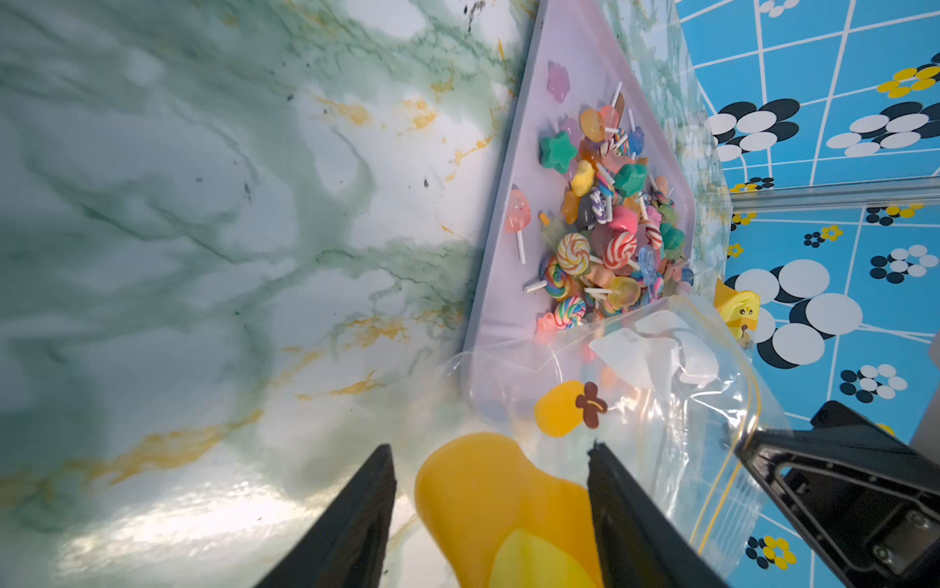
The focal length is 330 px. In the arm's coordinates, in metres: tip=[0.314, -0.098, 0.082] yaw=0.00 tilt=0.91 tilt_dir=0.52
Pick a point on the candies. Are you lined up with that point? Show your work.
Candies: pixel (605, 230)
Where the gripper would land if lowered vertically: (364, 393)
Gap right in the image ≈ 0.166 m
Gap up in the image ≈ 0.072 m
Image right, in the arm's axes = (cos(yaw), sin(yaw)) = (cos(0.00), sin(0.00)) = (1.000, 0.000)
Image up, in the arm's axes = (-sin(yaw), cos(yaw)) = (0.000, 1.000)
Move = gap right × image right + gap up × image up = 0.166 × (1.000, 0.000) + 0.072 × (0.000, 1.000) = (0.166, 0.072) m
Goal = tip + move = (0.314, -0.098) + (0.166, 0.072) = (0.480, -0.026) m
Distance to move = √(0.166² + 0.072²) = 0.181 m
Lined up (within 0.02 m)? 0.181 ≥ 0.02, so no
